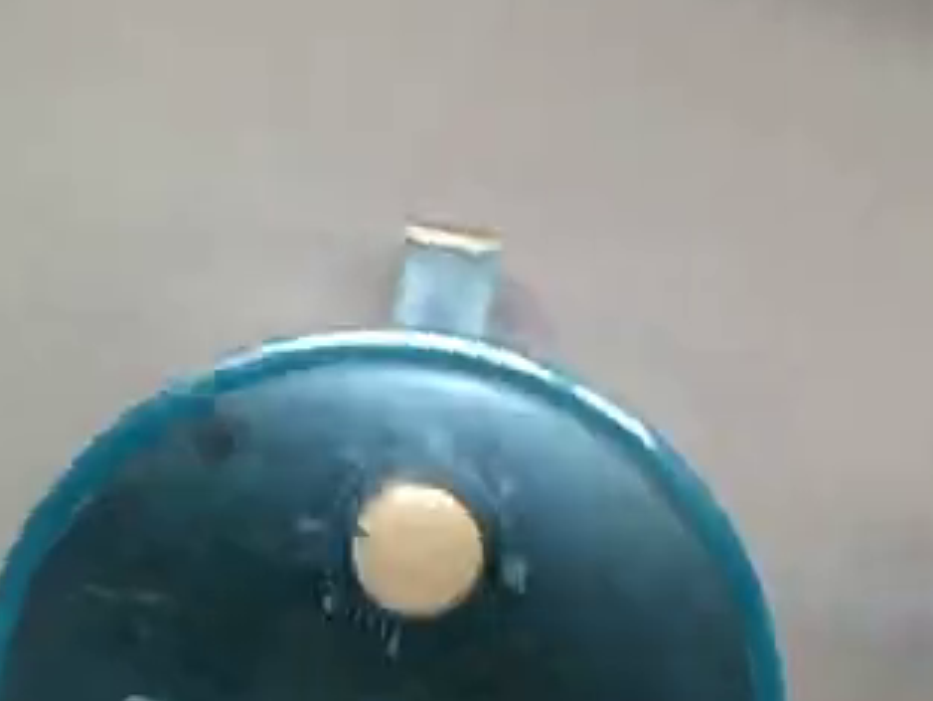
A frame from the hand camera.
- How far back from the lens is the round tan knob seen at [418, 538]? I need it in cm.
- about 26.8 cm
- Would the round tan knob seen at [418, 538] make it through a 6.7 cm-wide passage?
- yes
